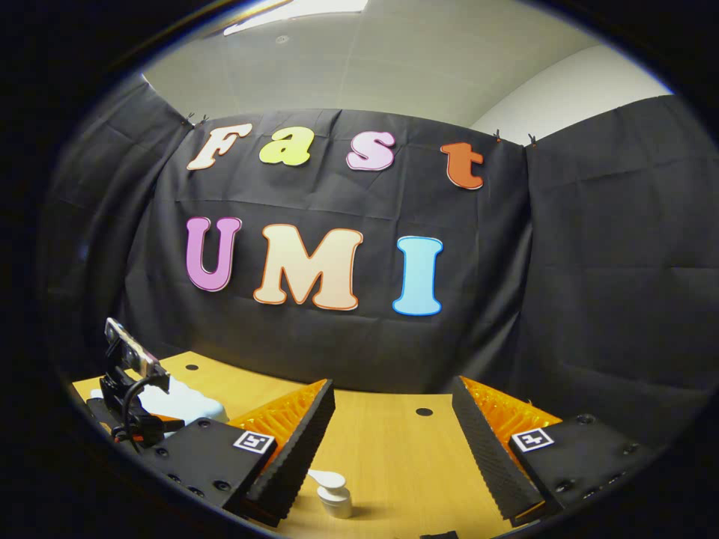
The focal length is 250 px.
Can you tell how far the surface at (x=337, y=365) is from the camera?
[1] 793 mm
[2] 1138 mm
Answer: 1
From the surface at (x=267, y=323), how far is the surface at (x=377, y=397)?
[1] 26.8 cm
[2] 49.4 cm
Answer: 2
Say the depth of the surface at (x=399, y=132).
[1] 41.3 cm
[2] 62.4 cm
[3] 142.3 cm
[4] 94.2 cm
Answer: 4
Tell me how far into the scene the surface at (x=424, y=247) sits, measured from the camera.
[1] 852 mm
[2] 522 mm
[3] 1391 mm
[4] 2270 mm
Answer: 1
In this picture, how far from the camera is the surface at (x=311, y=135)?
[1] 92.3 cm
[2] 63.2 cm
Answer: 1
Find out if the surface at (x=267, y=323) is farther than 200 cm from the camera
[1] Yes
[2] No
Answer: 2
